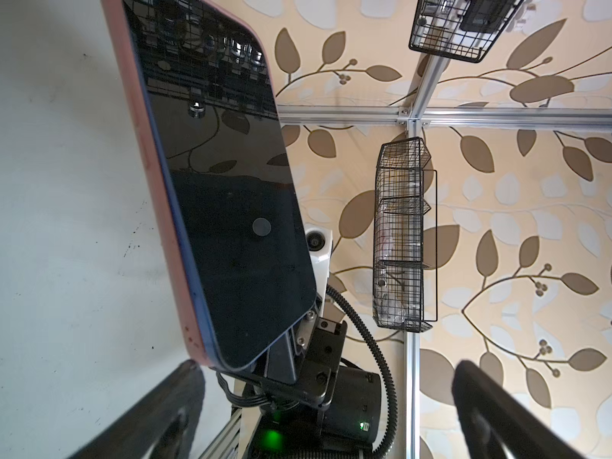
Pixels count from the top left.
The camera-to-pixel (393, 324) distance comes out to 47.1 centimetres.
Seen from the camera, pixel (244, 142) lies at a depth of 13.0 centimetres.
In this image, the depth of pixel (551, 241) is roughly 58.2 centimetres.
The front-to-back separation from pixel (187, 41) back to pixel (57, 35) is 11.6 centimetres.
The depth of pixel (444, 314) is 59.4 centimetres.
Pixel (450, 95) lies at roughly 60.6 centimetres from the camera.
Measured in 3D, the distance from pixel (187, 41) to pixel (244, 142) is 4.3 centimetres.
